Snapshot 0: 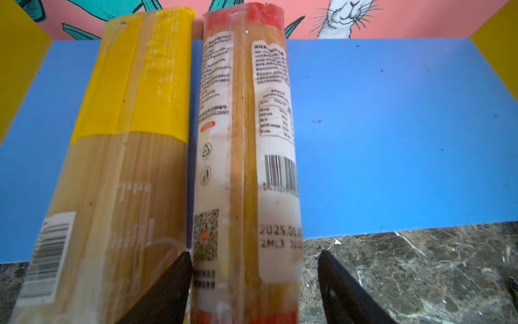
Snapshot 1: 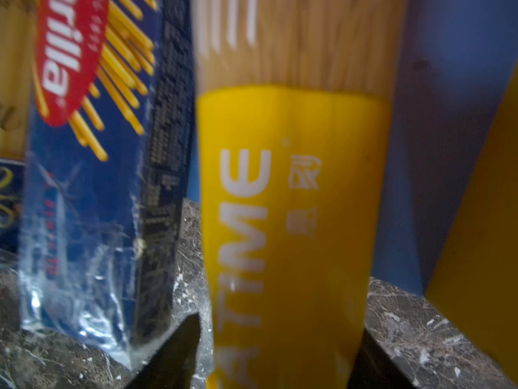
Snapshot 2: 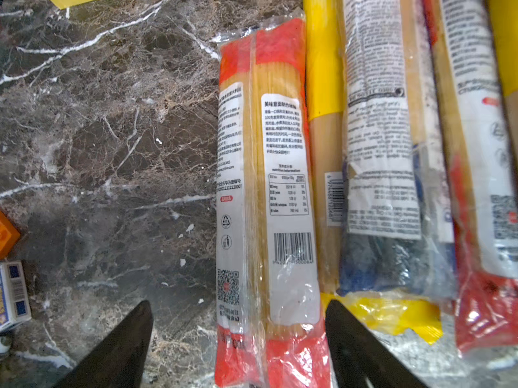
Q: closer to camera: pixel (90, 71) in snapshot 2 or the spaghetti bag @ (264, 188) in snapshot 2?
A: the spaghetti bag @ (264, 188) in snapshot 2
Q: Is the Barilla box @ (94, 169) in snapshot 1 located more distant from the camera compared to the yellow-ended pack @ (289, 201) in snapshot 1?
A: yes
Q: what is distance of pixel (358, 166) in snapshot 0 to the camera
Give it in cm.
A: 15.6 centimeters
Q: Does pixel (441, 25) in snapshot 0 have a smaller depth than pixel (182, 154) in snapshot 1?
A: no
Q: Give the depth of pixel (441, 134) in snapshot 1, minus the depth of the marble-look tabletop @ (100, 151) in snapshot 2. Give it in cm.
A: -14.0 centimeters
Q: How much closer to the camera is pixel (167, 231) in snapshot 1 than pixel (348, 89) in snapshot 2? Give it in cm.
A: 5.3 centimeters
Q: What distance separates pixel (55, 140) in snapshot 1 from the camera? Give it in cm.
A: 9.2 centimeters
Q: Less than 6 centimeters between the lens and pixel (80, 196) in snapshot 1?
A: no
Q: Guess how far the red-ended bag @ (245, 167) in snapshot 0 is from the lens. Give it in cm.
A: 10.4 centimeters
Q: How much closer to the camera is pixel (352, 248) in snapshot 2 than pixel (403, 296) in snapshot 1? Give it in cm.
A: 7.6 centimeters
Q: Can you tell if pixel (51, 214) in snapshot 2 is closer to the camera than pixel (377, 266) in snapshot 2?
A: no
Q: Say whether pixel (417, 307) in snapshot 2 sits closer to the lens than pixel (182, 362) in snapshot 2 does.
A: yes
